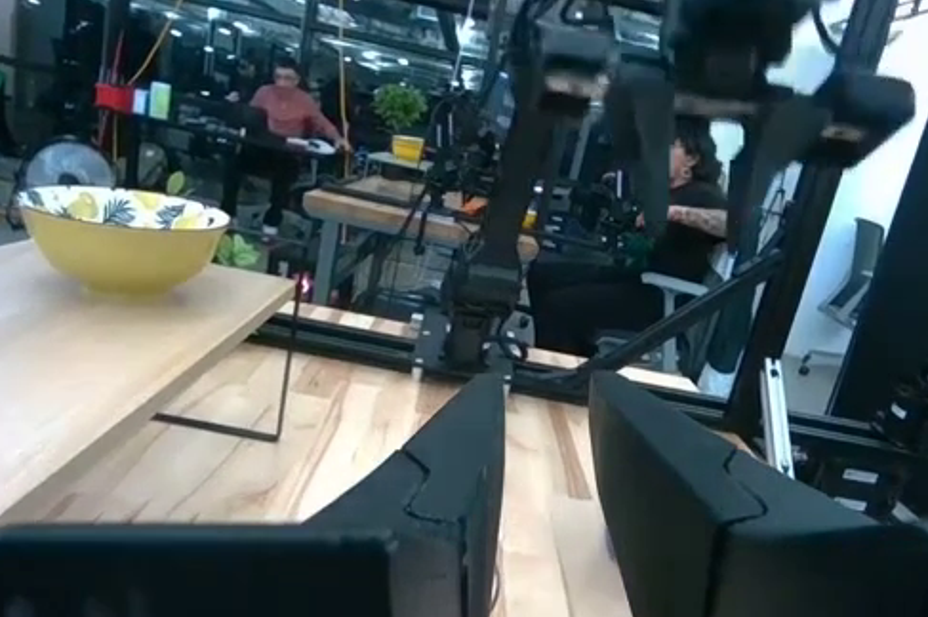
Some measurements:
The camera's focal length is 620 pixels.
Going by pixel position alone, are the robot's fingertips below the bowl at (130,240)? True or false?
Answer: True.
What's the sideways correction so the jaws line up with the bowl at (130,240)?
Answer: I'd say 227 mm left.
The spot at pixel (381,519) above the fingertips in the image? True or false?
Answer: False.
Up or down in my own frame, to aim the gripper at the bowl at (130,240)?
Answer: Move the gripper down.
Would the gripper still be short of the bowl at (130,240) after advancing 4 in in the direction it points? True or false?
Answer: True
